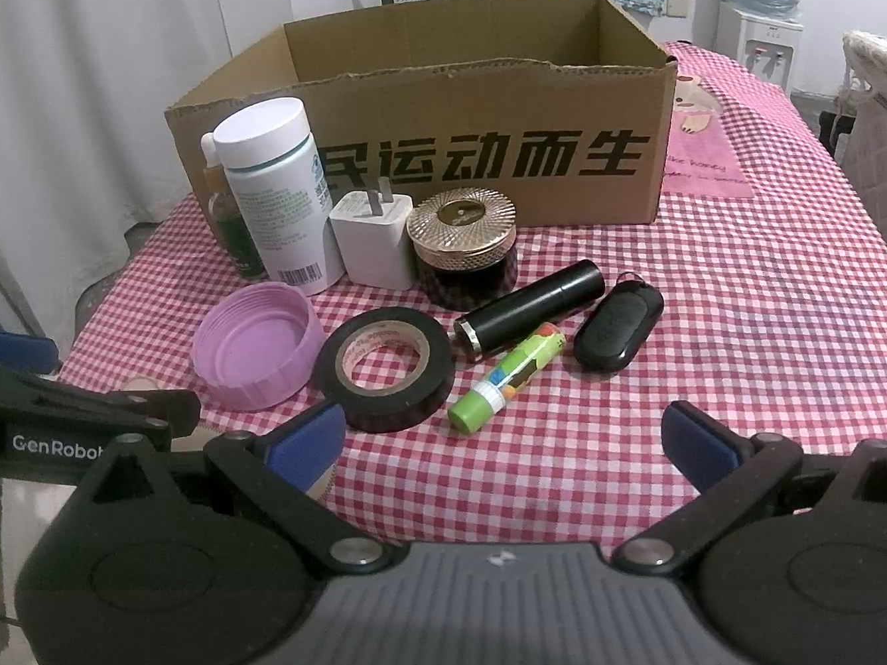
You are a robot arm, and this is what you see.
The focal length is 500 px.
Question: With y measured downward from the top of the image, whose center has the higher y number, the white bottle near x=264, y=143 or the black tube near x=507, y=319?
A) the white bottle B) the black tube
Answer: B

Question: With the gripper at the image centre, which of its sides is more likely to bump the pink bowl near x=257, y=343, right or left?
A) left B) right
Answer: A

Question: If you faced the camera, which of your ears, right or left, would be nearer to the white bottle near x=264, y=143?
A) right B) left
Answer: A

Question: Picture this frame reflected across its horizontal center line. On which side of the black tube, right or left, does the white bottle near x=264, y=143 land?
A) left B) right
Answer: A

